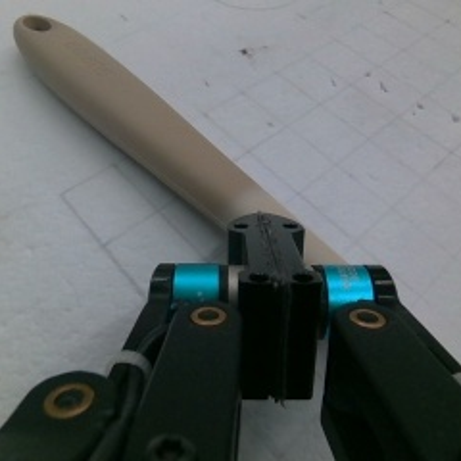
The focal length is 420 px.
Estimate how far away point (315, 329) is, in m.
0.076
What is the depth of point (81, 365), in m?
0.103
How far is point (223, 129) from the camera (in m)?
0.151
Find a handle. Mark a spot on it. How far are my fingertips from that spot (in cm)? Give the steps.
Where the fingertips would meet: pixel (256, 258), depth ~ 11.4 cm
Handle: pixel (93, 81), depth ~ 13.4 cm
Ahead = object depth - fingertip depth = 13.4 - 11.4 = 2.0 cm
Right of the fingertips ~ -5.1 cm
Down from the fingertips ~ -5.5 cm
Total distance = sqrt(ahead**2 + right**2 + down**2) = sqrt(2.0**2 + (-5.1)**2 + (-5.5)**2) = 7.8 cm
